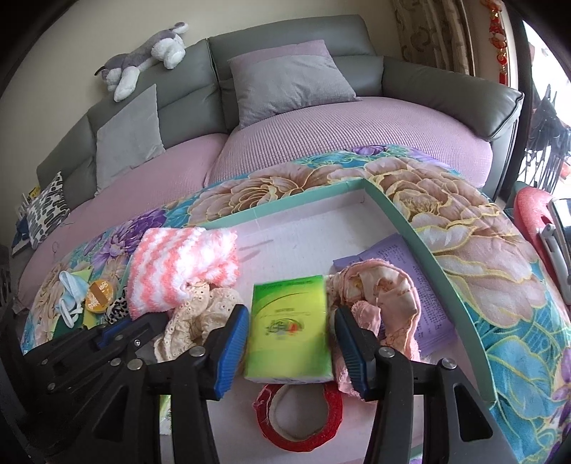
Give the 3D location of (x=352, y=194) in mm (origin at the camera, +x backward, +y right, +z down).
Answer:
(-219, 66, -61)

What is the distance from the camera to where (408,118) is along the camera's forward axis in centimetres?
42.1

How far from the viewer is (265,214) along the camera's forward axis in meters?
0.223

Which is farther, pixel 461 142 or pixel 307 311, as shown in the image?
pixel 461 142

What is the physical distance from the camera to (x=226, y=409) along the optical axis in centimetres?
12.2

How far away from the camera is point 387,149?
1.038 ft

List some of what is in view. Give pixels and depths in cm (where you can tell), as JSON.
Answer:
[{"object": "pink satin scrunchie", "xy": [378, 296], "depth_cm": 11.6}, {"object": "floral blanket", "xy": [481, 257]}, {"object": "purple packet", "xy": [421, 296]}]

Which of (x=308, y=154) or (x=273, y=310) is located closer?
(x=273, y=310)

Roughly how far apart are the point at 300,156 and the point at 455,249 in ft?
1.024

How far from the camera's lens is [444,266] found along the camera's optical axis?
0.145 m

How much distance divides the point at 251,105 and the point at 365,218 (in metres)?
0.611

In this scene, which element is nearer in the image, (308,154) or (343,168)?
(343,168)

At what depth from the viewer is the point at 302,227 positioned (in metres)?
0.222

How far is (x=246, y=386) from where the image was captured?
133 millimetres

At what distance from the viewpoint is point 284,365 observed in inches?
4.11

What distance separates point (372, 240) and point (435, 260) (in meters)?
0.068

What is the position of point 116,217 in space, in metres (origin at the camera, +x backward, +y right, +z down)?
(-0.412, -0.425, -0.086)

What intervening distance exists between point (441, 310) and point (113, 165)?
3.434ft
